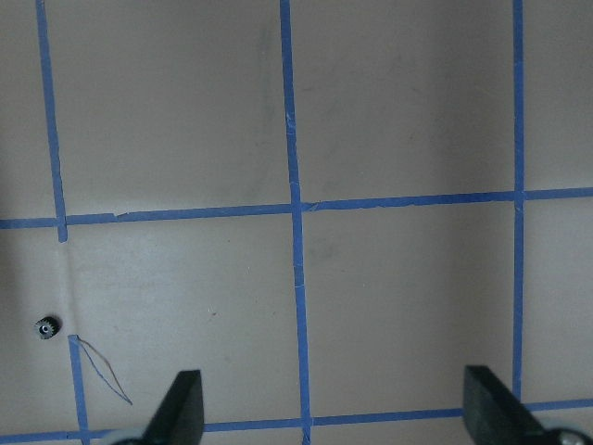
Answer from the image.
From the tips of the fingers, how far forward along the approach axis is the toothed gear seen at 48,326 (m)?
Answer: About 0.283 meters.
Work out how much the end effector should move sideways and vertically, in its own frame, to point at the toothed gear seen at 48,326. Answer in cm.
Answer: The gripper should go 27.5 centimeters left and 8.4 centimeters down.
